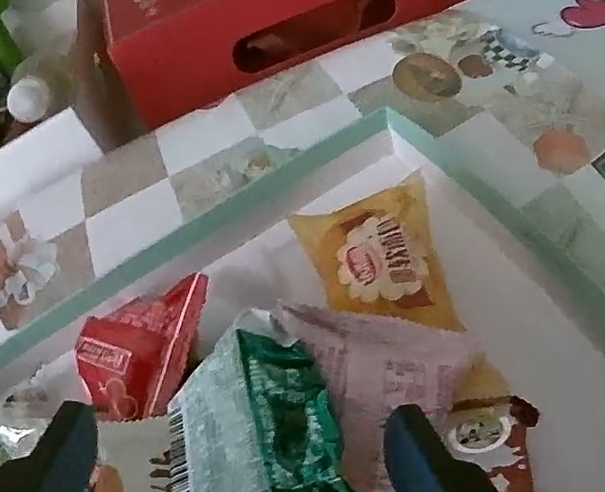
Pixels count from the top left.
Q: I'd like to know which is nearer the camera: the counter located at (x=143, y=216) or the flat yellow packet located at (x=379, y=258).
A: the flat yellow packet
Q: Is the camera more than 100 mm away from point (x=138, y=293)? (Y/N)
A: Y
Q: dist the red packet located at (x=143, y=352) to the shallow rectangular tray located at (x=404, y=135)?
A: approximately 167 mm
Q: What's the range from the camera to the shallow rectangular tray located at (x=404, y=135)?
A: approximately 263 mm
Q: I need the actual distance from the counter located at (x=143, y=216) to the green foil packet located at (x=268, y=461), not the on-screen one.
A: approximately 223 mm
